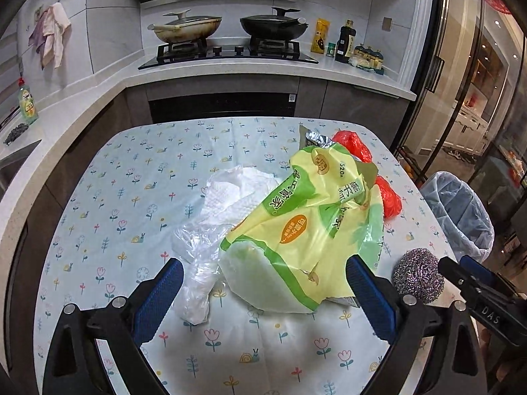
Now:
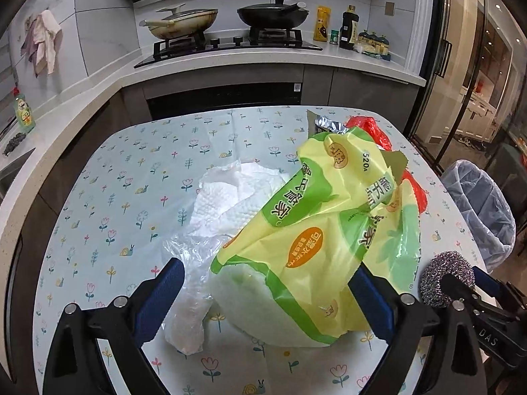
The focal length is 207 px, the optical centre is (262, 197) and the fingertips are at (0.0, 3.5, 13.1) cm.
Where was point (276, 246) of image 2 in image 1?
[272, 228]
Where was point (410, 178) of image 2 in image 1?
[383, 185]
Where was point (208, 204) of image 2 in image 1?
[216, 199]
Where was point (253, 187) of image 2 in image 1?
[253, 187]
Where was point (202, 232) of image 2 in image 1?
[211, 221]
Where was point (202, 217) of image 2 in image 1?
[211, 209]
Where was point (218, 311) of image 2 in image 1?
[221, 287]
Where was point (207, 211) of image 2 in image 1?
[215, 205]
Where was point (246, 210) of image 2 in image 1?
[248, 204]
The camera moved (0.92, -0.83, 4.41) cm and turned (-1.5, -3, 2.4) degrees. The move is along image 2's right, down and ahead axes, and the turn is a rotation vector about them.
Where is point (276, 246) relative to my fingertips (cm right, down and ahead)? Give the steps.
Same point in image 1: (272, 228)
Lens distortion: small
Corrected for the turn = (272, 228) rotated by (1.5, 3, -2.4) degrees = (284, 222)
Parallax in y = 222 − 246 = -24 px
Pixels from centre = 222 − 197 = 25 px
Depth = (focal length × move down − pixels from centre × move ahead) / parallax = (207 × (-0.83) − 25 × 4.41) / (-24) = (-171.81 − 110.25) / (-24) = -282.06 / (-24) = 11.8 cm
Right of the camera = (x − centre x) × depth / focal length = (276 − 262) × 11.8 / 207 = 0.8 cm
Down from the camera = (y − centre y) × depth / focal length = (246 − 197) × 11.8 / 207 = 2.8 cm
Offset = (right, down, depth) − fingertips = (0.8, 2.8, 11.8) − (0.0, 3.5, 13.1) = (0.8, -0.7, -1.3) cm
Between the fingers? yes
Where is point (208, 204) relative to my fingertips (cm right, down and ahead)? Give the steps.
Same point in image 1: (216, 199)
Lens distortion: small
Corrected for the turn = (216, 199) rotated by (1.5, 3, -2.4) degrees = (227, 195)
Parallax in x = 227 − 208 = 19 px
Pixels from centre = 227 − 262 = -35 px
Depth = (focal length × move right − pixels from centre × move ahead) / parallax = (207 × 0.92 − (-35) × 4.41) / 19 = (190.44 − (-154.35)) / 19 = 344.79 / 19 = 18.1 cm
Right of the camera ≈ -4.9 cm
Down from the camera ≈ 0.6 cm
Offset = (right, down, depth) − fingertips = (-4.9, 0.6, 18.1) − (0.0, 3.5, 13.1) = (-4.9, -2.9, 5.0) cm
Between the fingers? no
